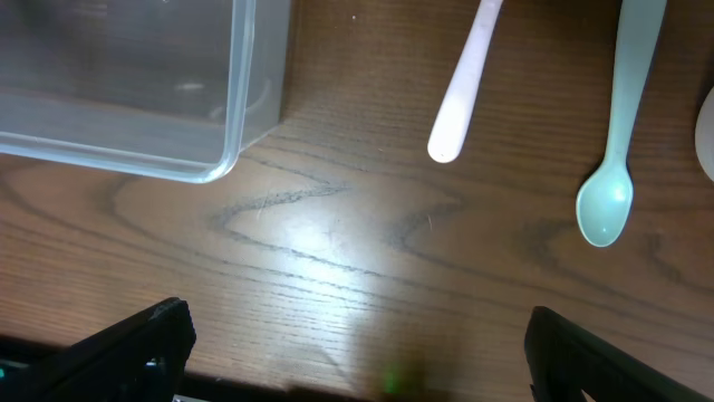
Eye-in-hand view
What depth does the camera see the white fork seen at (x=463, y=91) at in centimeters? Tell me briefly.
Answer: 22.8 centimetres from the camera.
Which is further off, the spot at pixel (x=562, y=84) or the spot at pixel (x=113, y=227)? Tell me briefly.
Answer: Looks like the spot at pixel (x=113, y=227).
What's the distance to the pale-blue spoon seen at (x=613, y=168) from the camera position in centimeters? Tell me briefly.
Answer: I'd say 22.7 centimetres.
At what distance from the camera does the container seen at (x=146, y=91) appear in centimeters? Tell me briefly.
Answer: Depth: 25.5 centimetres.
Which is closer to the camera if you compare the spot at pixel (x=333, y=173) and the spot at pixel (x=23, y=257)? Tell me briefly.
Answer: The spot at pixel (x=333, y=173) is in front.
